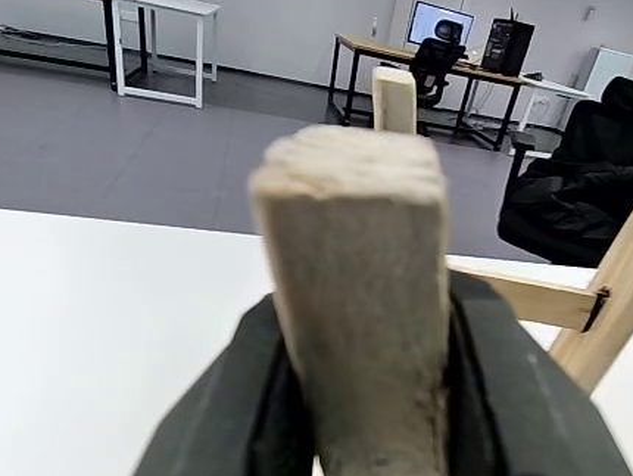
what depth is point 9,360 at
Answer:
32.3 centimetres
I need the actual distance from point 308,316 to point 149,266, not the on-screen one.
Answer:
41.3 centimetres
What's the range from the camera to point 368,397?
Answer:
6.6 centimetres
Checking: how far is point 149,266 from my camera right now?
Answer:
44.3 centimetres
